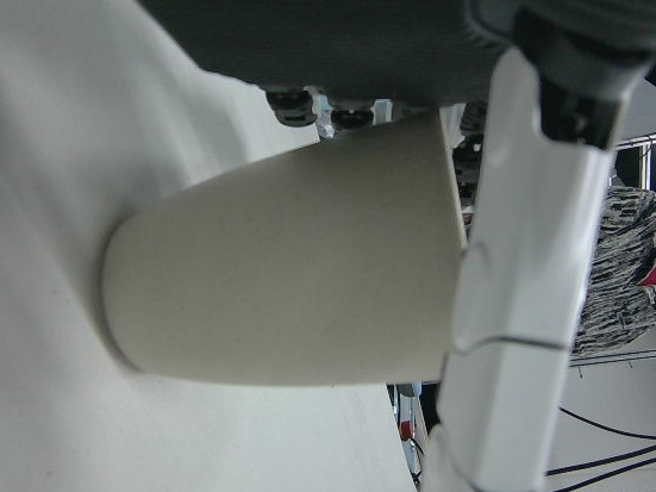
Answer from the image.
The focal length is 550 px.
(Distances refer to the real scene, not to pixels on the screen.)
spatial distance pixel <470, 411> to pixel <194, 44> - 2.9 inches
deeper object, pixel <194, 44> vs pixel <191, 461> - Pixel <191, 461>
additional distance pixel <188, 397> beyond pixel <112, 378> - 1.5 inches
camera-to-pixel <470, 411> distance - 3.4 inches
pixel <254, 81> range from camera - 3.9 inches
pixel <501, 335> depth - 3.1 inches
